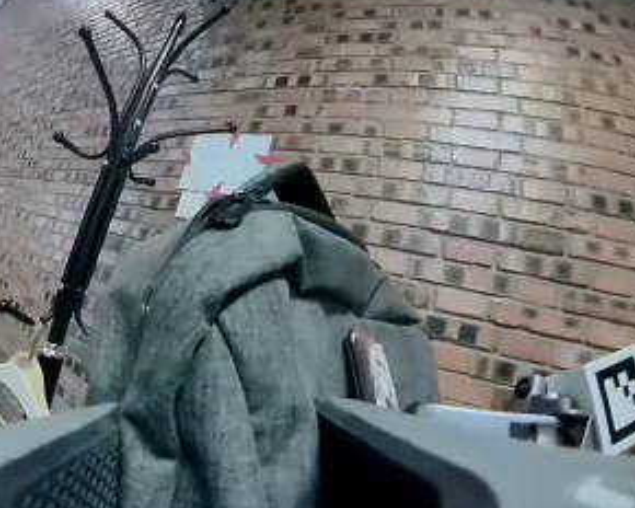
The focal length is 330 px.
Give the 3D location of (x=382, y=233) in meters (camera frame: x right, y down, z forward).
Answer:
(0.162, -0.052, 0.845)

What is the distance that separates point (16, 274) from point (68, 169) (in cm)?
58.0

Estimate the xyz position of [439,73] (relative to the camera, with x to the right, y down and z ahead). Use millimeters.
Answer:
(376, -521, 918)

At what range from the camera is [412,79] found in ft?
3.053

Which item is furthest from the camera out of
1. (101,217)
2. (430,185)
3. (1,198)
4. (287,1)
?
(1,198)

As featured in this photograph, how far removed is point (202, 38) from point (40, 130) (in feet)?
3.668

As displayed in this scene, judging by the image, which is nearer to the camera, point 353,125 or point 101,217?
point 101,217

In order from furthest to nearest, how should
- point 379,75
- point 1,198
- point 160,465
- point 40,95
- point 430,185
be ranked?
point 40,95, point 1,198, point 379,75, point 430,185, point 160,465

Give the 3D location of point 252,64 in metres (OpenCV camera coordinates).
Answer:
(-0.206, -0.688, 1.083)

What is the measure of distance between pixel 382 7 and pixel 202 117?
746 mm

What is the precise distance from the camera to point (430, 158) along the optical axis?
2.835 ft

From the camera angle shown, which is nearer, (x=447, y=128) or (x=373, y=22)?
(x=447, y=128)

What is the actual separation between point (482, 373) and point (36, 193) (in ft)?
6.278

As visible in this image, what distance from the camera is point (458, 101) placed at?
885 millimetres

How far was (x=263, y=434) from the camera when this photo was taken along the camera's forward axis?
80 mm

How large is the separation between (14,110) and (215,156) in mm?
1964

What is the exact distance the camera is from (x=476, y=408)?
0.707m

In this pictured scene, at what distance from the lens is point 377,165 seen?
0.891 m

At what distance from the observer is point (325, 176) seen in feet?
2.999

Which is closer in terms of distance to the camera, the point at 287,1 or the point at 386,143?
the point at 386,143

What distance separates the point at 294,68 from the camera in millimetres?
1034

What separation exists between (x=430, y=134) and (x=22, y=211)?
1.821m

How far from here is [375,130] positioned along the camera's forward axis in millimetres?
917
